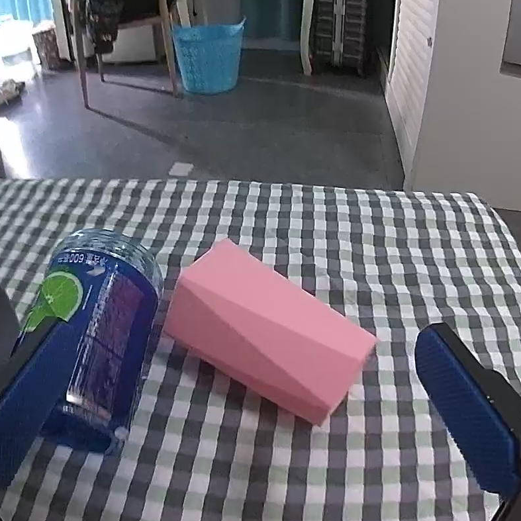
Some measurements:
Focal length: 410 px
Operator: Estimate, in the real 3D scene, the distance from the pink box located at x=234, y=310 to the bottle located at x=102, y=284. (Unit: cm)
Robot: 6.7 cm
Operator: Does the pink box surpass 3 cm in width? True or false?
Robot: true
